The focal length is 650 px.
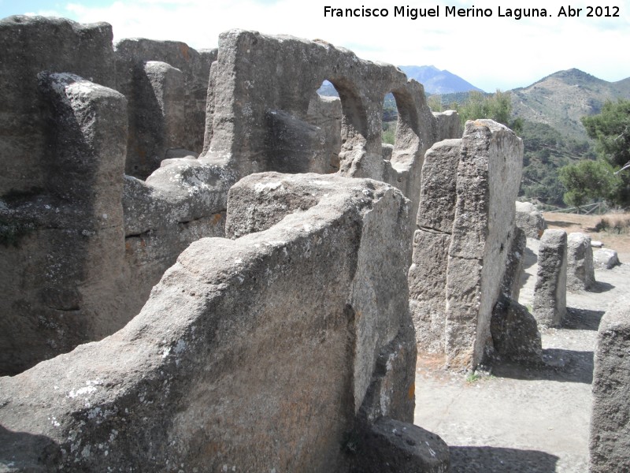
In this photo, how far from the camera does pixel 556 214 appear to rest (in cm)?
2191

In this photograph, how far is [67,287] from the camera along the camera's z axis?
454cm

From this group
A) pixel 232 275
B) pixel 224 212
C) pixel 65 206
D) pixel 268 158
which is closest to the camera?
pixel 232 275

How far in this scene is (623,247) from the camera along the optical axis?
15281mm

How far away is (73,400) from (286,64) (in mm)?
5734

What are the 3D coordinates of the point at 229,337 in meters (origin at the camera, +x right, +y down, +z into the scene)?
(-0.33, 0.38, 2.49)

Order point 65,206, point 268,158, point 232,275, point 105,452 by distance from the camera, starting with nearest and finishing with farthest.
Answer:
point 105,452, point 232,275, point 65,206, point 268,158

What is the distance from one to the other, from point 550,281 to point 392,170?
301 cm

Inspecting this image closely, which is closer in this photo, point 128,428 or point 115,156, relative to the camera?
point 128,428

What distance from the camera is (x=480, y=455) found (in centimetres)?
476

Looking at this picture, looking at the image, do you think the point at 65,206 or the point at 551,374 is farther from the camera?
the point at 551,374

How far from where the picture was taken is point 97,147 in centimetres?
446

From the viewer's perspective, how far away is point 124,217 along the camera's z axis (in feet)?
16.1

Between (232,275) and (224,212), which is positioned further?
(224,212)

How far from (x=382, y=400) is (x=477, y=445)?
1.77 metres

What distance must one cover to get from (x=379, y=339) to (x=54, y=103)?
274 centimetres

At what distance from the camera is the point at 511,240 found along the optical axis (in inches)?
293

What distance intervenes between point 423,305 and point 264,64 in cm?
300

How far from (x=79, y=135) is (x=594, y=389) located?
11.7 feet

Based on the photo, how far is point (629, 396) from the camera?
3.38 metres

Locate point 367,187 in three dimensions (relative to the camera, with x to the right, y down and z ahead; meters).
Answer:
(0.28, -0.26, 3.46)

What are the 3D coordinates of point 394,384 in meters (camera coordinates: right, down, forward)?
(0.46, 0.85, 3.74)

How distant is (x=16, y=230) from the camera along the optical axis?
4371 millimetres
